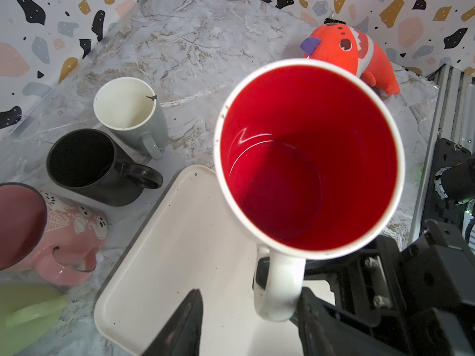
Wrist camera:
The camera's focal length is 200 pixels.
Query: For alignment with the handle seen at (279, 284), would you move the gripper left or right?
Result: right
Query: How far above or below the gripper's pointing line does the handle seen at (279, 284) sit in the in-hand camera? I need it in centimeters. Number only. Count down as positive.
Result: -1.2
